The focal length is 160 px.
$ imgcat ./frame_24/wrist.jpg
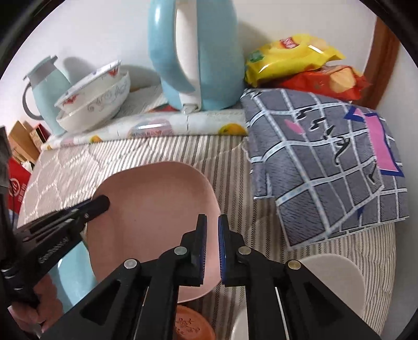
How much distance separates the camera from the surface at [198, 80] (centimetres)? ~18.4 centimeters.
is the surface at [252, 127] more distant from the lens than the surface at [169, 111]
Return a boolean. False
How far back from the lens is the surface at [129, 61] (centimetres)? ~27.6 centimeters.
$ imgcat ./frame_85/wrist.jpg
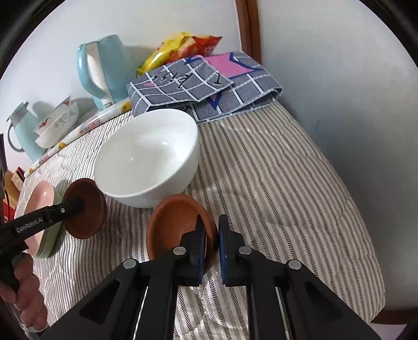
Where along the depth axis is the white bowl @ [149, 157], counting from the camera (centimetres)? ~19.1 centimeters.
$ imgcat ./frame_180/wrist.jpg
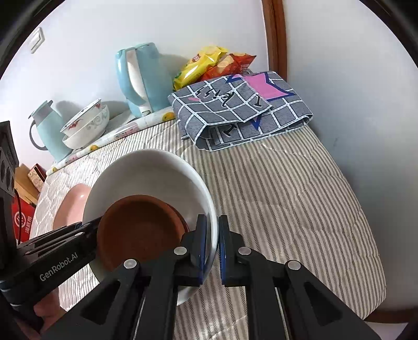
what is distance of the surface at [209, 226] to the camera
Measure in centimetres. ~10.4 centimeters.
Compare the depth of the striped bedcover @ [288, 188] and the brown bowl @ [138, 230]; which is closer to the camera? The brown bowl.
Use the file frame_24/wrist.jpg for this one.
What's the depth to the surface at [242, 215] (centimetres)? ~16.9 centimeters.
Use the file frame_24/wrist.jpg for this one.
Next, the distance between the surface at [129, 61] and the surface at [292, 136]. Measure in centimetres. ~39.6 centimeters.
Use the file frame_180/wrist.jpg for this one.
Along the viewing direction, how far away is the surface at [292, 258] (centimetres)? ~16.1 centimeters.
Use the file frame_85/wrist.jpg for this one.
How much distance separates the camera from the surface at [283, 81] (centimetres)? ~36.9 centimeters.
